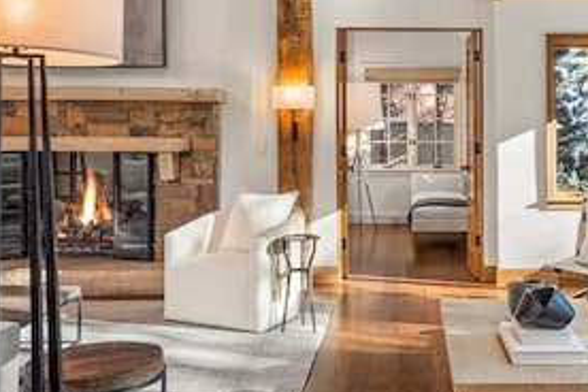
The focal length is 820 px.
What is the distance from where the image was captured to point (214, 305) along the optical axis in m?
5.49

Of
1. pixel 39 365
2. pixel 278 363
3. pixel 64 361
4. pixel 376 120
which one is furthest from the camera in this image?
pixel 376 120

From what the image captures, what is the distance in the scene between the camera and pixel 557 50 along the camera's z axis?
646 centimetres

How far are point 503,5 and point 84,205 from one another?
3792mm

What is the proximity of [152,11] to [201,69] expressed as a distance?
0.60m

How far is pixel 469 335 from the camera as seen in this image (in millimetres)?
3739

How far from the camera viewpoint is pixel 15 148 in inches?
266

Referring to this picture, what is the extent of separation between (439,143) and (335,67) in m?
3.92

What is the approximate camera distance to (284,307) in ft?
18.1

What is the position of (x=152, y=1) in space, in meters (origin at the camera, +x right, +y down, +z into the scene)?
(-1.14, -1.58, 6.69)

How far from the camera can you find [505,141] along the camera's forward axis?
652 cm

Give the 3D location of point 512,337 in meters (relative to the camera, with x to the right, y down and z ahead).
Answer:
(0.93, 0.60, 3.47)

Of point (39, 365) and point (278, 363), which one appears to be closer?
point (39, 365)

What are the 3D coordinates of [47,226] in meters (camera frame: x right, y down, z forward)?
(-0.65, 0.08, 2.29)

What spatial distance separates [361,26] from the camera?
6.64 meters

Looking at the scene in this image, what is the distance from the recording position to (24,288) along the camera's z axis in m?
6.43

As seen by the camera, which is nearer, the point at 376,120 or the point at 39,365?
the point at 39,365

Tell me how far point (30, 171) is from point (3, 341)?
124 centimetres

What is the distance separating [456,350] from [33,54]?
2160mm

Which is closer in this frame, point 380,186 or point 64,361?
point 64,361

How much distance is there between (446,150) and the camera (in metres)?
10.3

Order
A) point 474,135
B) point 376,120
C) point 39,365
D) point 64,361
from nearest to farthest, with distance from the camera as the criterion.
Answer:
point 39,365
point 64,361
point 474,135
point 376,120

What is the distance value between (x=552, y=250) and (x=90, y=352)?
455 cm
